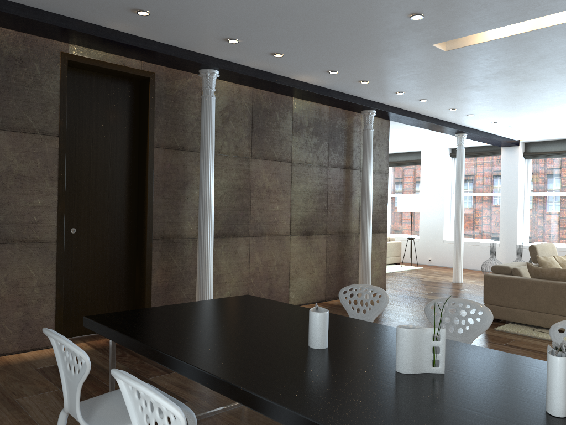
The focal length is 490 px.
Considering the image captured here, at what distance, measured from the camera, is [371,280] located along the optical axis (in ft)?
26.4

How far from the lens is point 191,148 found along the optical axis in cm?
566

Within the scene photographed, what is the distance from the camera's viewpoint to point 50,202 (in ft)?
15.1

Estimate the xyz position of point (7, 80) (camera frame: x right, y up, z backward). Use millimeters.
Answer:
(-2445, 1170, -4350)

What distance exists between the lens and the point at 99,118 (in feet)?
16.9

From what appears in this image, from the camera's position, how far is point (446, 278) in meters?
10.2

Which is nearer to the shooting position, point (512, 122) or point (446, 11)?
point (446, 11)

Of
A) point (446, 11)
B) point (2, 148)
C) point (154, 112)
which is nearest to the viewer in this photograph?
point (446, 11)

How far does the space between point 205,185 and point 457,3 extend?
3.07 metres

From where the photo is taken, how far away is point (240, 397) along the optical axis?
1.72 metres

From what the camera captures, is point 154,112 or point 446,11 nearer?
point 446,11

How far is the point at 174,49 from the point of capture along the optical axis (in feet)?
16.4

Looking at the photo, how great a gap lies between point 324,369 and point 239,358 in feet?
1.20

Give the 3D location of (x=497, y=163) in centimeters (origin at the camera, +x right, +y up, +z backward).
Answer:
(514, 117, -1172)

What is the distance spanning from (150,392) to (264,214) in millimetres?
5036

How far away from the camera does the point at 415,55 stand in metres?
5.13

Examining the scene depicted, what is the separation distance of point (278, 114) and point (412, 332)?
16.5 ft

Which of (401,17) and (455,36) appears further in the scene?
(455,36)

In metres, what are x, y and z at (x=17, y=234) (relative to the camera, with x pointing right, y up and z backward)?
(-2.40, -0.20, -4.43)

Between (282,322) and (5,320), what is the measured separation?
2993 millimetres

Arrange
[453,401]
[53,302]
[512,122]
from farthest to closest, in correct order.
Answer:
[512,122]
[53,302]
[453,401]

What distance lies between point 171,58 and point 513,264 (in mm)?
4984

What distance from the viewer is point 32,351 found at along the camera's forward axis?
4524 millimetres
